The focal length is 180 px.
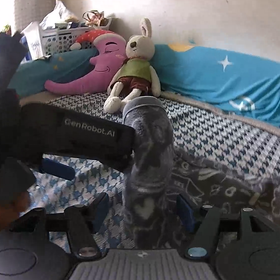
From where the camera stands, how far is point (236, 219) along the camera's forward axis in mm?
76

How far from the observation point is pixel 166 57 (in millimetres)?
590

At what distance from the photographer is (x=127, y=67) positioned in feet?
1.856

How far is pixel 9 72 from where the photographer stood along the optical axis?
0.352 feet

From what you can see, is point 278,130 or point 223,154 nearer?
point 223,154

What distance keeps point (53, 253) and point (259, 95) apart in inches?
19.35

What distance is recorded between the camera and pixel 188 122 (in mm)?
410

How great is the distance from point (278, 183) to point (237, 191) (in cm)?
6.6

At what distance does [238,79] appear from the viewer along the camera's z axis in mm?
426

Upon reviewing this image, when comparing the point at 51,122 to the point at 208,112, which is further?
the point at 208,112

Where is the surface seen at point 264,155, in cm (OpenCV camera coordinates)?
(22.6, 2.4, 28.3)

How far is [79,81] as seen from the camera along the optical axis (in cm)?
61.3

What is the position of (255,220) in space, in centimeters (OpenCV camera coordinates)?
(5.5, 3.8, 7.0)

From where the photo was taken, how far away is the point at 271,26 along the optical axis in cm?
35.5

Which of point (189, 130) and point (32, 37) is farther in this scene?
point (32, 37)

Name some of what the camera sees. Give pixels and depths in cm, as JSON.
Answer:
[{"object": "white basket", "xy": [65, 36], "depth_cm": 66.3}, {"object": "garment", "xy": [148, 160], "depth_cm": 12.7}]

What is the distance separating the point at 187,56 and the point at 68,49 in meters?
0.493

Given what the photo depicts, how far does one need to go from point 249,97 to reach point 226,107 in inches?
2.80
